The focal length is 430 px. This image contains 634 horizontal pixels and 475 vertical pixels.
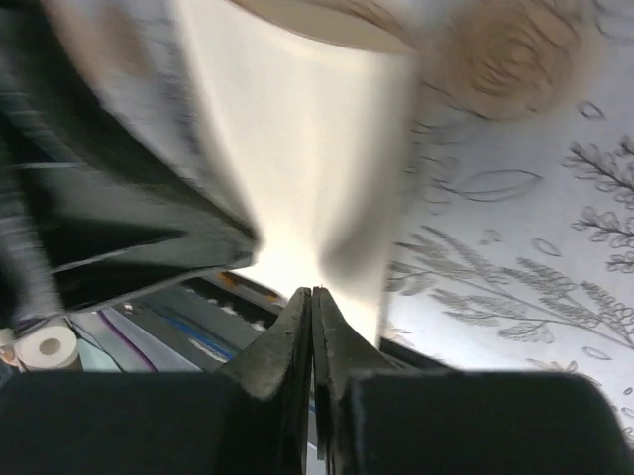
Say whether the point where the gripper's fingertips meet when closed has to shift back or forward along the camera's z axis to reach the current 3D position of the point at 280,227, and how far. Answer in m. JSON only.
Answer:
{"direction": "forward", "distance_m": 0.027}

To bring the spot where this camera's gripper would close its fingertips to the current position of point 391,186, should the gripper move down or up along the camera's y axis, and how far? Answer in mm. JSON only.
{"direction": "up", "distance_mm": 35}

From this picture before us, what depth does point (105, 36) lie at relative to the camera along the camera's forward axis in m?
0.17

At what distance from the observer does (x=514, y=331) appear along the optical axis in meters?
0.13

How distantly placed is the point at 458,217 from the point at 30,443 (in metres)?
0.11

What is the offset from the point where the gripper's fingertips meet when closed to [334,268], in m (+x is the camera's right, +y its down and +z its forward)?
(0.008, -0.008, 0.020)

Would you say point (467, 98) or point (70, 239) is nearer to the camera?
point (467, 98)

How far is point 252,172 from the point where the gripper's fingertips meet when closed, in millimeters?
54

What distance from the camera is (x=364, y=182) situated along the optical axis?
0.437ft

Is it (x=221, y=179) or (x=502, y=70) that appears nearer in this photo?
(x=502, y=70)

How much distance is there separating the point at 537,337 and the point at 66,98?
6.29 inches

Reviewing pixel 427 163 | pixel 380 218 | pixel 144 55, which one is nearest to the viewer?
pixel 427 163

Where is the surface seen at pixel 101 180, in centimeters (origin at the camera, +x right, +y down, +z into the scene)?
(-6.8, -1.8, 13.4)

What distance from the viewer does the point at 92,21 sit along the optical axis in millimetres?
173

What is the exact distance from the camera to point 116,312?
461mm

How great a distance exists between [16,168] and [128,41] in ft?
0.24

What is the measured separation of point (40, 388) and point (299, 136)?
116mm

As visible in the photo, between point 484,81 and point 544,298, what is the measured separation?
62mm

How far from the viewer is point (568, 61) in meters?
0.08

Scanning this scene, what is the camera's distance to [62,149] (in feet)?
0.40

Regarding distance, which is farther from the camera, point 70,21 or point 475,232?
point 70,21

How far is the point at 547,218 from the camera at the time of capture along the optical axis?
0.10m

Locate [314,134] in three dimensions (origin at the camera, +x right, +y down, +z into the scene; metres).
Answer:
(-0.001, -0.032, 0.134)

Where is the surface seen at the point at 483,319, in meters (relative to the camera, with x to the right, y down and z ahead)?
(0.054, 0.026, 0.138)

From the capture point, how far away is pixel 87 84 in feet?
0.47

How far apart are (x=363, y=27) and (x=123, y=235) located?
0.11 metres

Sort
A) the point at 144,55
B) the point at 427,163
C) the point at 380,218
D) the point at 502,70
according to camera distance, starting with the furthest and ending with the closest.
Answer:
the point at 144,55, the point at 380,218, the point at 427,163, the point at 502,70
